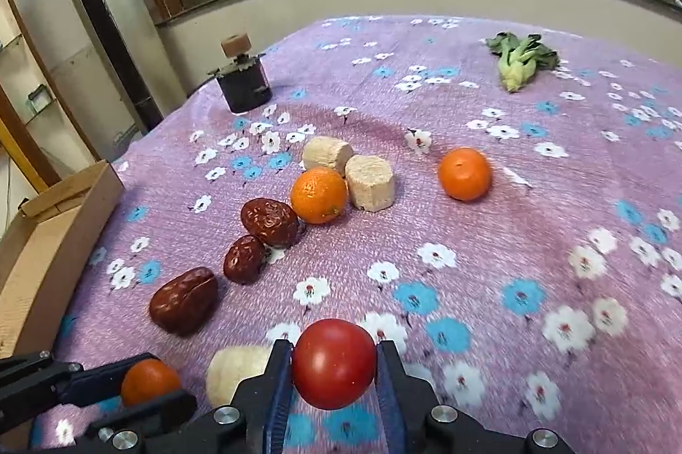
Q1. Wider than 7 centimetres? I mean the pale banana chunk seen at (371, 175).
A1. No

Q2. Checking: how far is the purple cloth from my camera right now? A rough figure will do. Spell it out.
A2. Fourteen centimetres

Q3. Find which of the pale banana chunk seen at (371, 175) and the red tomato seen at (333, 356) lies farther from the camera.
A3. The pale banana chunk

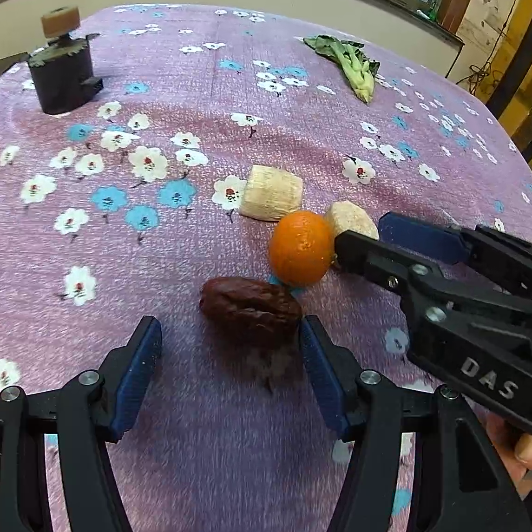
Q4. Wider than 5 centimetres? I mean the orange seen at (301, 245).
A4. No

Q5. Checking: how far is the orange seen at (301, 245) from my camera right now? A rough figure will do. Spell it out.
A5. Twelve centimetres

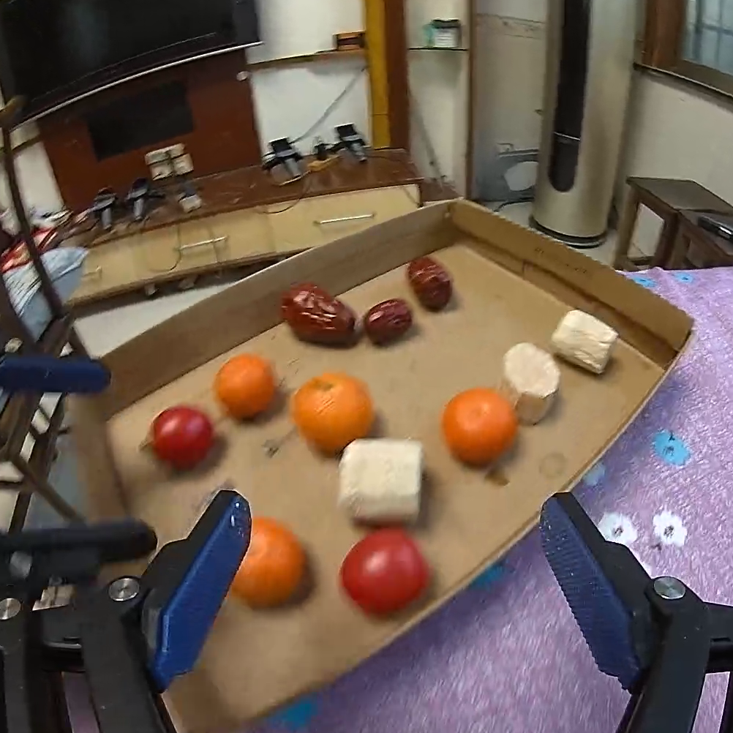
Q6. Checking: how far is the tray from my camera right now? A rough figure will do. Spell it out.
A6. Thirty-one centimetres

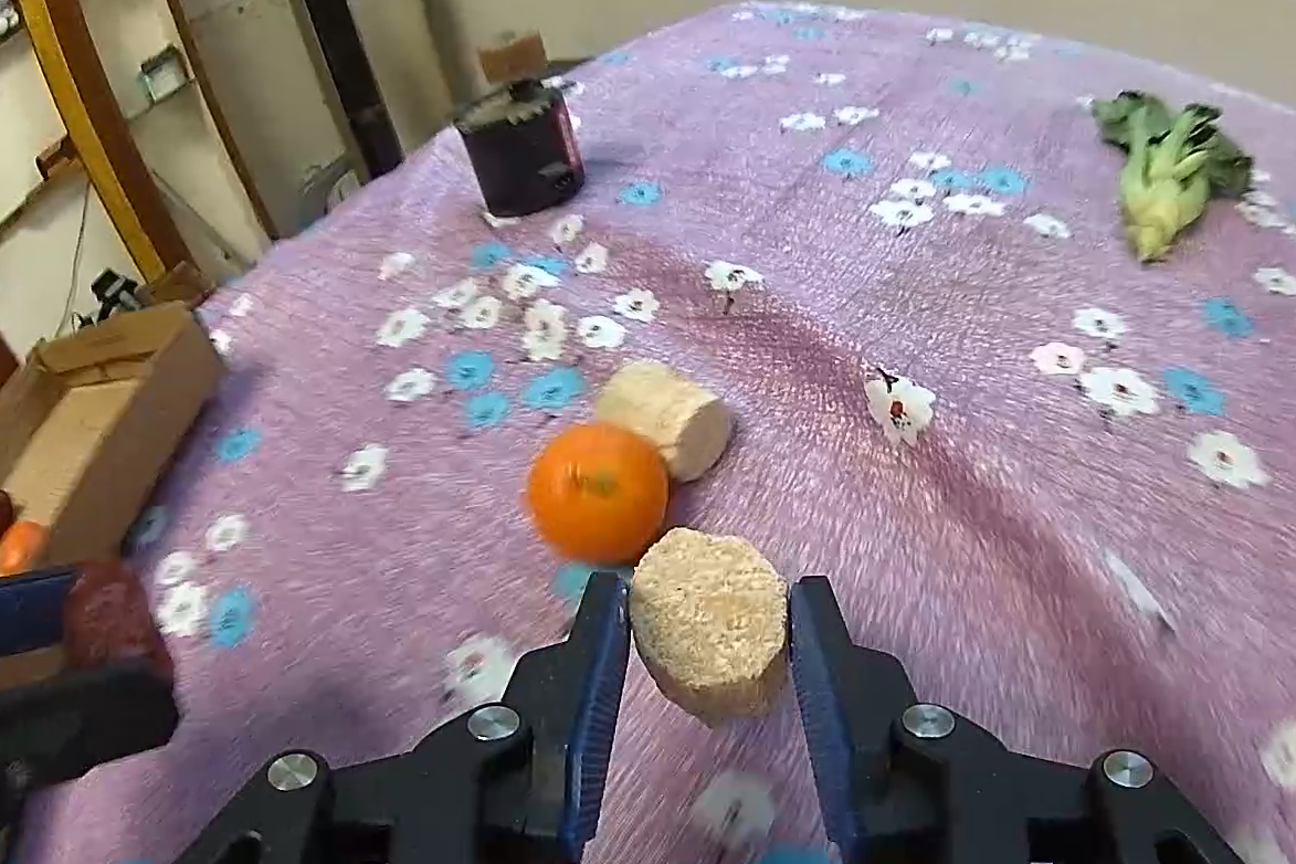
Q7. Checking: how far is the purple flowered cloth from my camera right now? A rough figure will do. Spell it out.
A7. Fifteen centimetres

